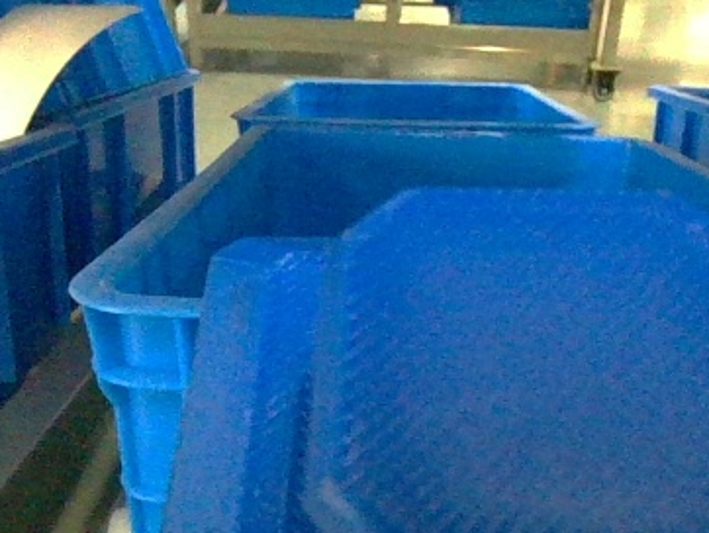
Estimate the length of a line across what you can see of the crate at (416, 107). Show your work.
True size ≈ 33.4 cm
Edge pixels: (247, 106), (569, 108)
Apparent size = √((569 − 247)² + (108 − 106)²) = 322 px
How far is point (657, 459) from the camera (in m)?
0.073
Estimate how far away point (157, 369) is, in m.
0.266
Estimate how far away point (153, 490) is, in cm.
29.3
